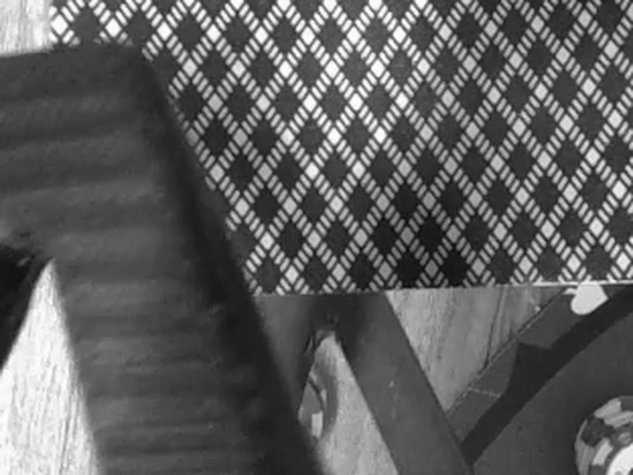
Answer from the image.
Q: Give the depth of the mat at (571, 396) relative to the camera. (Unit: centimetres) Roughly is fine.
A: 28 cm.
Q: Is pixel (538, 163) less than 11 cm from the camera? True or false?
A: True.
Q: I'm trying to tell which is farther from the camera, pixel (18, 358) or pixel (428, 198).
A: Pixel (18, 358).
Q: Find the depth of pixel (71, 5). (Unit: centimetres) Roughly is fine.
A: 7 cm.
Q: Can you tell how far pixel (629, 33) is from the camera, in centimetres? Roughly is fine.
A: 6 cm.
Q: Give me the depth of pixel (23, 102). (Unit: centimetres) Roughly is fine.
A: 6 cm.
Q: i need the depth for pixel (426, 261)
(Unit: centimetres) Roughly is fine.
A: 7 cm.
